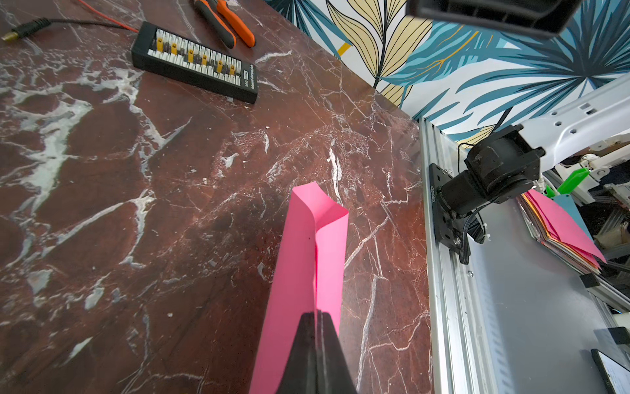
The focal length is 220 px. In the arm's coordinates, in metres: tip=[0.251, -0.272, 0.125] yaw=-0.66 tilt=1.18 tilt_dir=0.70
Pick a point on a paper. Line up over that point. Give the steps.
Paper: pixel (307, 286)
Spot straight below the gripper: (250, 347)
Error right in the image ≈ -0.003 m
Error up in the image ≈ 0.014 m
Image right, in the arm's axes = (cos(yaw), sin(yaw)) = (cos(-0.66), sin(-0.66)) = (0.790, -0.613)
Image up, in the arm's axes = (-sin(yaw), cos(yaw)) = (0.613, 0.790)
Move = error right * image right + error up * image up = -0.003 * (0.790, -0.613) + 0.014 * (0.613, 0.790) = (0.006, 0.013) m
Target = tip + move = (0.251, -0.272) + (0.006, 0.013) = (0.257, -0.259) m
Length of the move = sqrt(0.006^2 + 0.013^2) = 0.014 m
Lined up to begin with (within 0.02 m)? 0.014 < 0.02, so yes
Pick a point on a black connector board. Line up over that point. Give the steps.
Black connector board: pixel (165, 54)
Spot straight below the gripper: (250, 347)
Error right in the image ≈ -0.158 m
Error up in the image ≈ 0.274 m
Image right, in the arm's axes = (cos(yaw), sin(yaw)) = (cos(-0.66), sin(-0.66)) = (0.790, -0.613)
Image up, in the arm's axes = (-sin(yaw), cos(yaw)) = (0.613, 0.790)
Move = error right * image right + error up * image up = -0.158 * (0.790, -0.613) + 0.274 * (0.613, 0.790) = (0.043, 0.313) m
Target = tip + move = (0.251, -0.272) + (0.043, 0.313) = (0.294, 0.041) m
Length of the move = sqrt(0.043^2 + 0.313^2) = 0.316 m
Lined up to begin with (within 0.02 m)? 0.316 >= 0.02, so no
